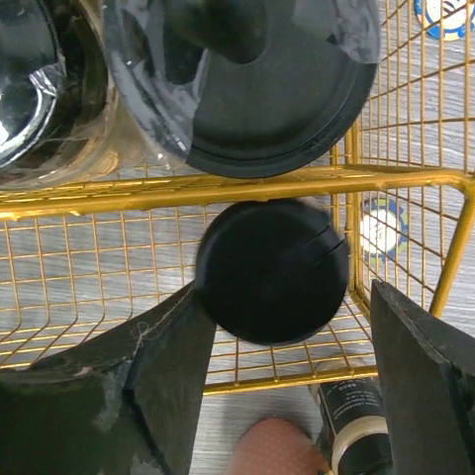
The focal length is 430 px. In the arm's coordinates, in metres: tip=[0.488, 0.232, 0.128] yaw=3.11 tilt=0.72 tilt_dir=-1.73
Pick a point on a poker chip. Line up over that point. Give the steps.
Poker chip: pixel (384, 223)
Spot straight below the gripper: (292, 287)
Offset right in the image ≈ 0.063 m
Offset up in the image ≈ 0.008 m
Image right, in the arm's axes = (cos(yaw), sin(yaw)) = (cos(3.11), sin(3.11)) = (-1.000, 0.032)
Image up, in the arm's axes = (-sin(yaw), cos(yaw)) = (-0.032, -1.000)
Move = offset right × image right + offset up × image up = 0.063 × (-1.000, 0.032) + 0.008 × (-0.032, -1.000) = (-0.063, -0.006) m
Goal = tip + move = (0.488, 0.232) + (-0.063, -0.006) = (0.425, 0.226) m
Distance to move = √((-0.063)² + (-0.006)²) = 0.063 m
Lined up to begin with (within 0.02 m)? 0.063 ≥ 0.02, so no
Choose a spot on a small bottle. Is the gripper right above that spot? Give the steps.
Small bottle: pixel (352, 440)
Spot straight below the gripper: (292, 287)
Offset right in the image ≈ 0.033 m
Offset up in the image ≈ -0.088 m
Image right, in the arm's axes = (cos(yaw), sin(yaw)) = (cos(3.11), sin(3.11)) = (-1.000, 0.032)
Image up, in the arm's axes = (-sin(yaw), cos(yaw)) = (-0.032, -1.000)
Move = offset right × image right + offset up × image up = 0.033 × (-1.000, 0.032) + (-0.088) × (-0.032, -1.000) = (-0.030, 0.089) m
Goal = tip + move = (0.488, 0.232) + (-0.030, 0.089) = (0.458, 0.321) m
Distance to move = √((-0.030)² + 0.089²) = 0.094 m
Lined up (within 0.02 m)? 0.094 ≥ 0.02, so no
